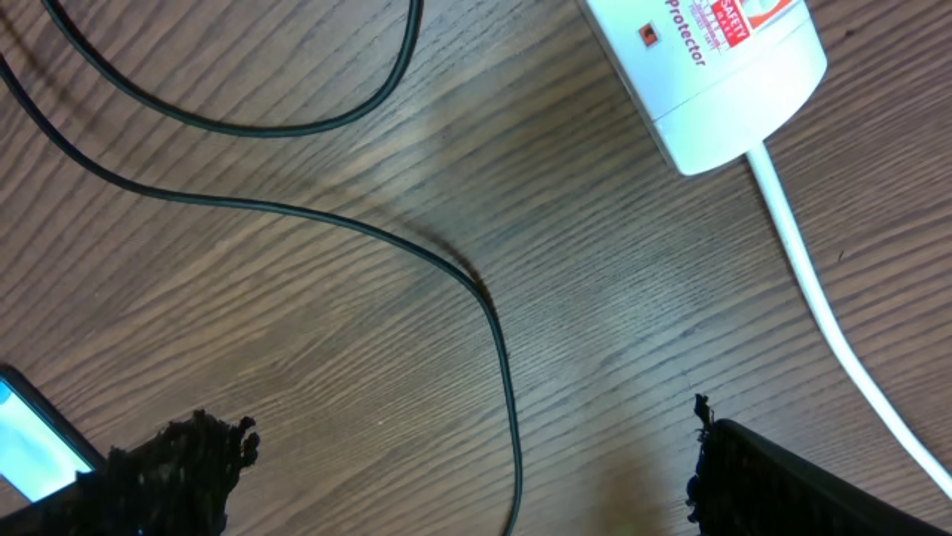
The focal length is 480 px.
sideways alignment to the phone ... 28.9 cm left
gripper advance to level with the phone ... 16.9 cm
